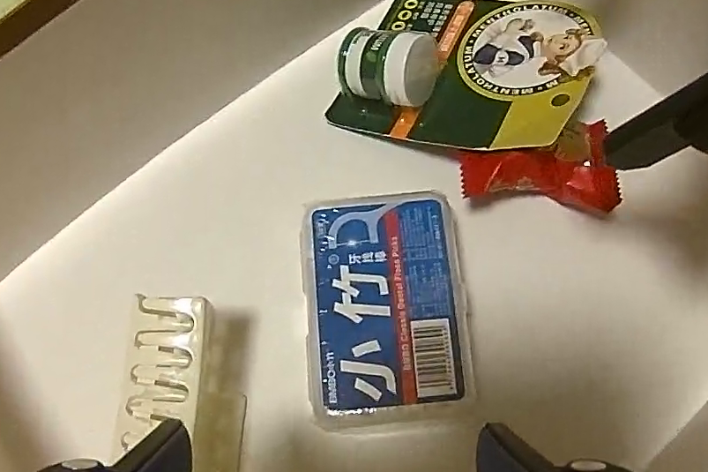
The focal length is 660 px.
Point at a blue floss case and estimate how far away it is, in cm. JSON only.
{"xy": [392, 310], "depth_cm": 22.6}
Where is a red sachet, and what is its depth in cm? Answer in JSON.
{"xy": [532, 180], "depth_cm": 25.0}
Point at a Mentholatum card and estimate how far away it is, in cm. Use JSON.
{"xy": [471, 74], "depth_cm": 26.9}
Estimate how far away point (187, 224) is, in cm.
27.7
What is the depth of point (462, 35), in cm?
28.2
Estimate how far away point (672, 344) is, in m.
0.24
